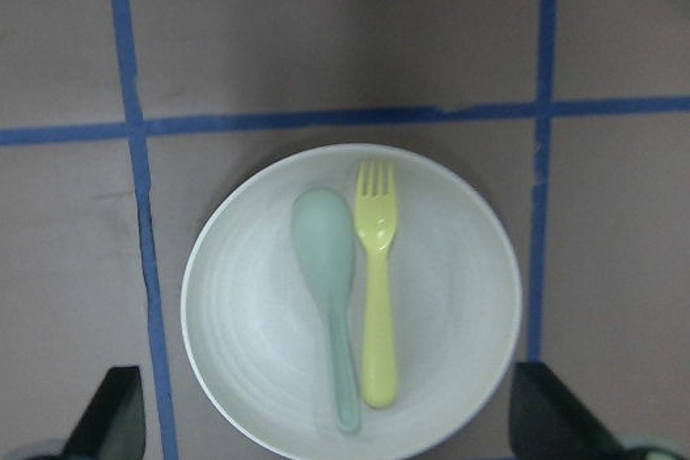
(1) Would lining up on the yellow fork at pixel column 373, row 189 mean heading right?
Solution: yes
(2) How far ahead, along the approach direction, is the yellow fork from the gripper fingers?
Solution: 0.218 meters
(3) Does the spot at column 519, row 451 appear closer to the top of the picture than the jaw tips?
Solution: no
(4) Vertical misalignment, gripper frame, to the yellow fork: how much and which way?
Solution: up 0.021 meters
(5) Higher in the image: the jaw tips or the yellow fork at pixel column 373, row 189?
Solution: the yellow fork at pixel column 373, row 189
